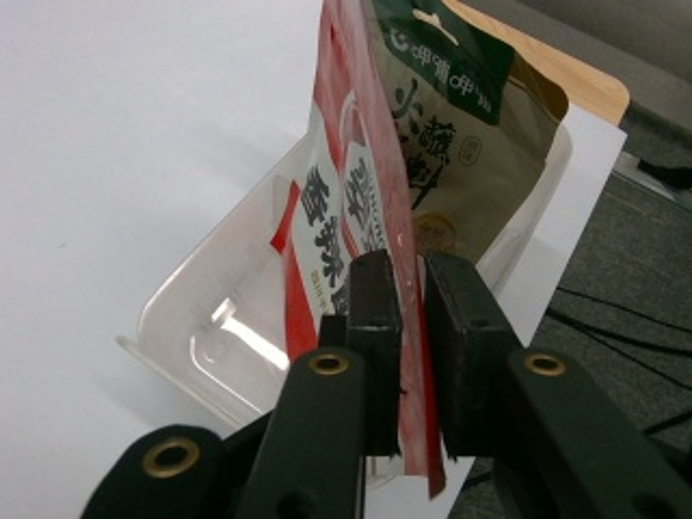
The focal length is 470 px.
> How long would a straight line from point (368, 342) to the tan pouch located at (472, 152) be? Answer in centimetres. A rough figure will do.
16
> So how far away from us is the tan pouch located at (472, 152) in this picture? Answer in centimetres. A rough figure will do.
22
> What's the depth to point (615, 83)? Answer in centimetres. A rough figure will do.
45
